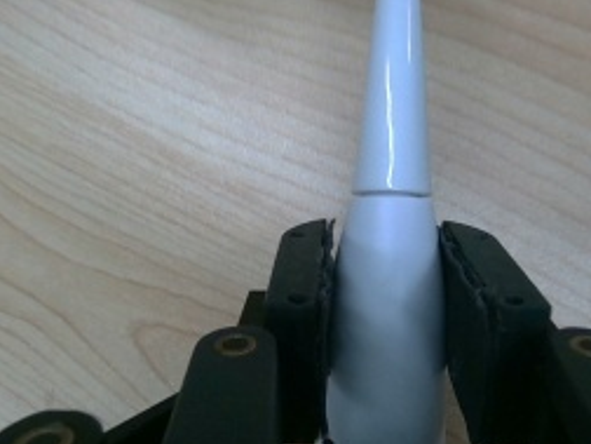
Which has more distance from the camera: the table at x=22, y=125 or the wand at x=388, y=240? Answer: Between the wand at x=388, y=240 and the table at x=22, y=125, the more distant from the lens is the table.
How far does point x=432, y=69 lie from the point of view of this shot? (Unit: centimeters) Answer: The camera is separated from point x=432, y=69 by 12.8 centimeters.
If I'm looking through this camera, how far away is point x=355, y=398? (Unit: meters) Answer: Measured from the camera, point x=355, y=398 is 0.084 meters away.
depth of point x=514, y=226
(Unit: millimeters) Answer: Measured from the camera, point x=514, y=226 is 120 millimeters away.
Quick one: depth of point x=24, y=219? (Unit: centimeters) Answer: The distance between the lens and point x=24, y=219 is 13.8 centimeters.
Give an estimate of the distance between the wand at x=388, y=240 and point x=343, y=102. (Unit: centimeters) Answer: A string stretched from the wand at x=388, y=240 to point x=343, y=102 would measure 5.6 centimeters.
